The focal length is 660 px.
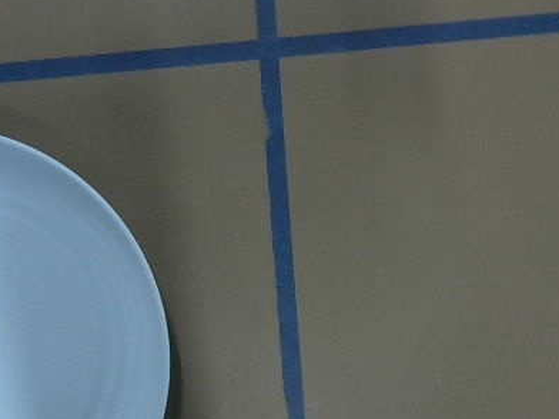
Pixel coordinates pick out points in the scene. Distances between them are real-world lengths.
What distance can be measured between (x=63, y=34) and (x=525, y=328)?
284mm

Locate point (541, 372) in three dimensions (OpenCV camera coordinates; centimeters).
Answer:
(13.5, 8.5, 35.1)

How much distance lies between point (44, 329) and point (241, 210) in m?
0.12

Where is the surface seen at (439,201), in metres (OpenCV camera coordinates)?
(0.082, -0.004, 0.345)

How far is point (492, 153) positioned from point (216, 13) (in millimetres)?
159

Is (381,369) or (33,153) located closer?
(33,153)

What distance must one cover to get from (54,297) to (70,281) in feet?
0.04

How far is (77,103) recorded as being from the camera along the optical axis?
1.108 feet

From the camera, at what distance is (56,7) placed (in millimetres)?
335

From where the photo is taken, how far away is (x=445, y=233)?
34.6 cm

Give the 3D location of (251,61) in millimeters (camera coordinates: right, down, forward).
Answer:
(-14, -76, 339)

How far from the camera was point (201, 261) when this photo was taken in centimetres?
34.4

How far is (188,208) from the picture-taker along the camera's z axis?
0.34 metres

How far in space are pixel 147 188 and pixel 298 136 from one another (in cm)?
8.3

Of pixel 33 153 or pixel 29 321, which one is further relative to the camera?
pixel 29 321

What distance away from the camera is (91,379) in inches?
13.41

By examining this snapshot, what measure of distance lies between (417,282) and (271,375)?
0.09m

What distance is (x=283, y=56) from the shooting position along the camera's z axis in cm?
33.9

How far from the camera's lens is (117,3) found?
1.101ft

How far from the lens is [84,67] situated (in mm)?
337

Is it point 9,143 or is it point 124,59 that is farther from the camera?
point 124,59
